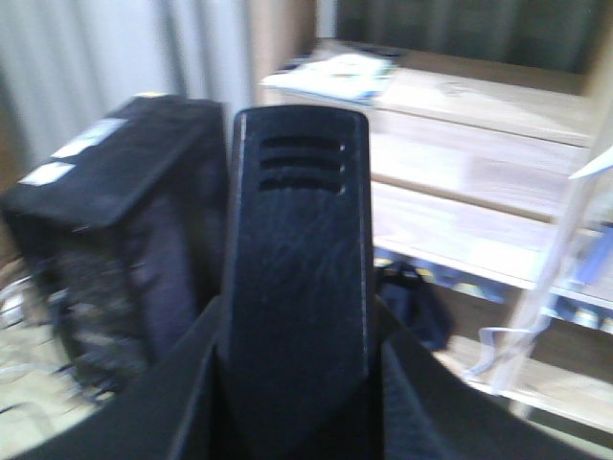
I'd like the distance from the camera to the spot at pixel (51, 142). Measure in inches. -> Its depth is about 73.3 inches.
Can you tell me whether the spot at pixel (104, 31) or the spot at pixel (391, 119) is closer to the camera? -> The spot at pixel (391, 119) is closest.
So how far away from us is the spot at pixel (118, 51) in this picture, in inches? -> Roughly 57.2 inches.
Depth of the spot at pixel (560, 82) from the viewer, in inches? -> Estimated at 35.9 inches.
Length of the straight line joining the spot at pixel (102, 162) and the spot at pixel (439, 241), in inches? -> Approximately 28.0 inches.
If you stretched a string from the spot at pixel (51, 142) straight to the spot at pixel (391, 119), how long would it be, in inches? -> Straight line: 59.9 inches.
